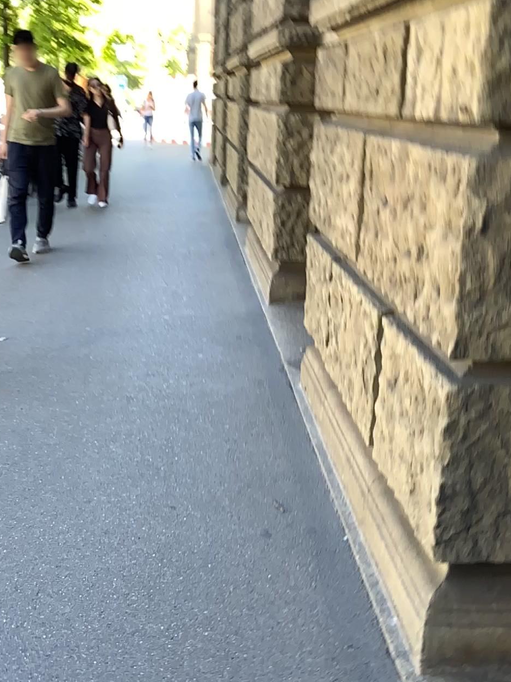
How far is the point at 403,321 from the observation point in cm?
235

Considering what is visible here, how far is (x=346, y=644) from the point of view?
7.48 feet

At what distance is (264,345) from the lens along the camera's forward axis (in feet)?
16.1

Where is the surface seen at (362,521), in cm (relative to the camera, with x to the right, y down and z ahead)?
(34, 57, 275)

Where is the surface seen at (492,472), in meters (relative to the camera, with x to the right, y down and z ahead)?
(0.56, 0.31, 2.07)

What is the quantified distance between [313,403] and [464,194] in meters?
2.22

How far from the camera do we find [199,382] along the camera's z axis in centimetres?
426

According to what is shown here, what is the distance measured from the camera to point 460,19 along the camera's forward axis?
74.2 inches

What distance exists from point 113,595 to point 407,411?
3.22 feet

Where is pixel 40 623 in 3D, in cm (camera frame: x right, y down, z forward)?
(-58, 76, 233)

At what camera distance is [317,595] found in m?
2.50

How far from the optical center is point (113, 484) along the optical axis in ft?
10.4

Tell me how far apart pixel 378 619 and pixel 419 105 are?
53.7 inches

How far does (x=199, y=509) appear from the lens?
2999 mm

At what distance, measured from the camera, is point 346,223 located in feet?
10.3

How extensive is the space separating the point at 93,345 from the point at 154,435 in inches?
52.0

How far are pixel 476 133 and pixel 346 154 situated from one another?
1.30 m
